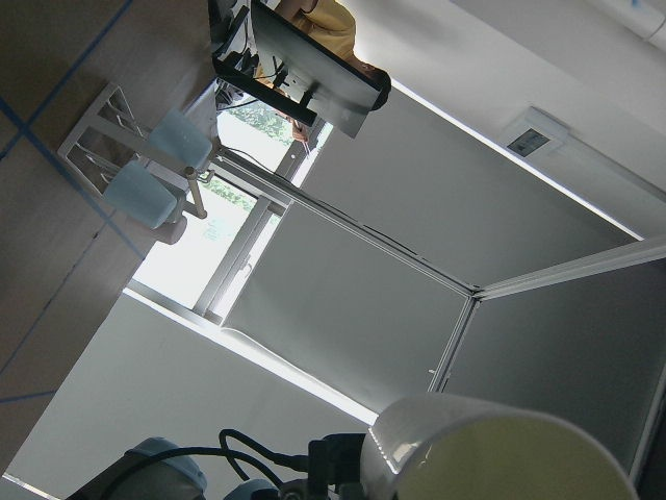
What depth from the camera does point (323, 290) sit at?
8.622 feet

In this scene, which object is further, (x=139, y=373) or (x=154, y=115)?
(x=139, y=373)

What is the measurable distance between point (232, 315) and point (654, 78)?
2314 mm

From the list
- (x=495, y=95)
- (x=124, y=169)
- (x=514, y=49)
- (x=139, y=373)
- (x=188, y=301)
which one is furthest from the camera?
(x=188, y=301)

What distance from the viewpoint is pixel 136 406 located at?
234.3cm

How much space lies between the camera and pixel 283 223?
265.1 cm

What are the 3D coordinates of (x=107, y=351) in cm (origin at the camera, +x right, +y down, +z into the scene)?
(-110.2, 48.2, 236.0)

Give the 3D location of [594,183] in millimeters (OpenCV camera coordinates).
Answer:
(1475, -389, 2730)

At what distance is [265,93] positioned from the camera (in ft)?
4.022

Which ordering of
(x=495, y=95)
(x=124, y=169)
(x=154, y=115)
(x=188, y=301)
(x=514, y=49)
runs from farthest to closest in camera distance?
(x=188, y=301) > (x=495, y=95) > (x=514, y=49) > (x=154, y=115) > (x=124, y=169)

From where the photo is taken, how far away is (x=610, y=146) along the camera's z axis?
2.432 metres

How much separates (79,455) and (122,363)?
46.0 centimetres

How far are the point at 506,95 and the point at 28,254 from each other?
92.83 inches

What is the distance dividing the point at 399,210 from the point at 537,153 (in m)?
0.814

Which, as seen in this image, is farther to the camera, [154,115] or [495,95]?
[495,95]

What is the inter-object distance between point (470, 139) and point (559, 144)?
1.962 feet

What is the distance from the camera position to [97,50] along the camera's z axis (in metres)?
0.639

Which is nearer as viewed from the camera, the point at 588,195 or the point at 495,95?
the point at 495,95

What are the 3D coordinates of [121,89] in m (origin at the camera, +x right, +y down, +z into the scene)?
(-0.318, -0.245, 0.725)

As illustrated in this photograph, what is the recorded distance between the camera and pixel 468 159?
2.955 meters

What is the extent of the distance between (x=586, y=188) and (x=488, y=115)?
28.44 inches

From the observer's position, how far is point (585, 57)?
7.114 ft

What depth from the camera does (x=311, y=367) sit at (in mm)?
2561
